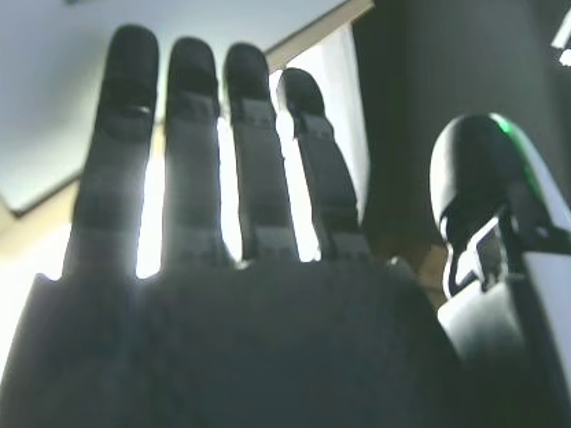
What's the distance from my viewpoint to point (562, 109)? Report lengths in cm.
Maybe 76.7 cm.
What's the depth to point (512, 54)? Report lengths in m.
Around 0.759 m.
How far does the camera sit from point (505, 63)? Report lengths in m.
I'd say 0.776 m.
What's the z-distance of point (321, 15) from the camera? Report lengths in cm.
Its depth is about 28.6 cm.
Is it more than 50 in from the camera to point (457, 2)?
no
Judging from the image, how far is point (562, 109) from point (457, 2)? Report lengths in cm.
28.5 cm
